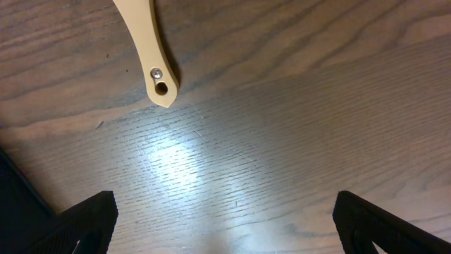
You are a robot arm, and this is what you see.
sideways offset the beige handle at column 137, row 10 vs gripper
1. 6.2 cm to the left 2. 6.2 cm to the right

1

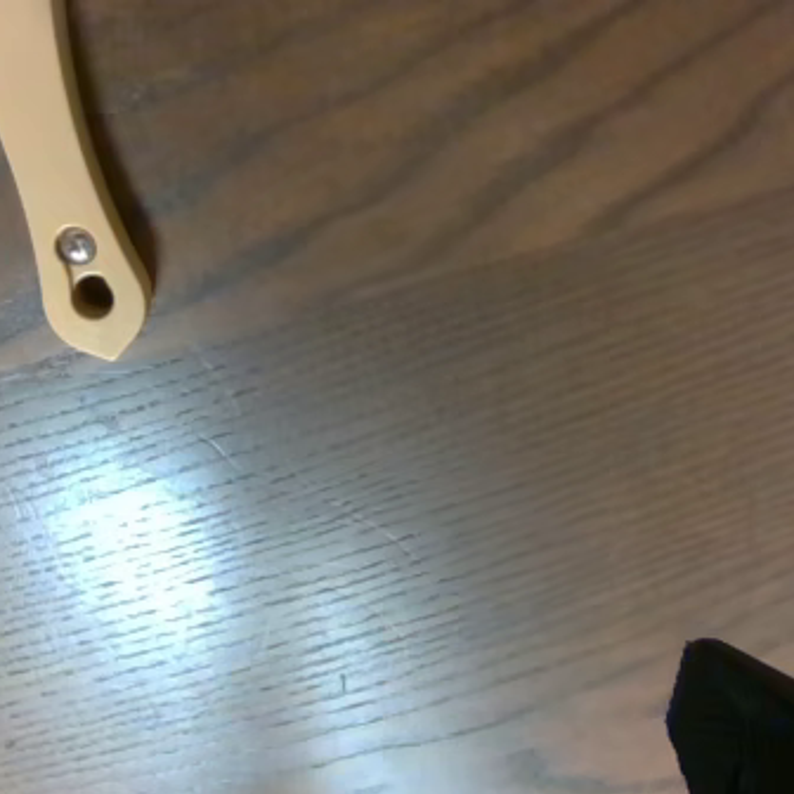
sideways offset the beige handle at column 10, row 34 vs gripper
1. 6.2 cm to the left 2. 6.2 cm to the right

1

